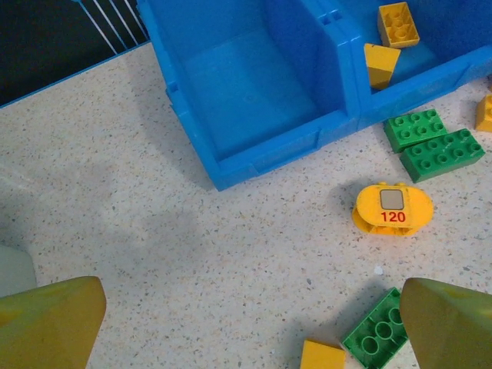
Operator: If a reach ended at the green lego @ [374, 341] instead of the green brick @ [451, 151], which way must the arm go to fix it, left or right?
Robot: right
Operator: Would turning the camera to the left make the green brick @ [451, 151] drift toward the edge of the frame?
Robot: yes
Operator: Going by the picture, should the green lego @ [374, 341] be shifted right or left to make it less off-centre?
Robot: left
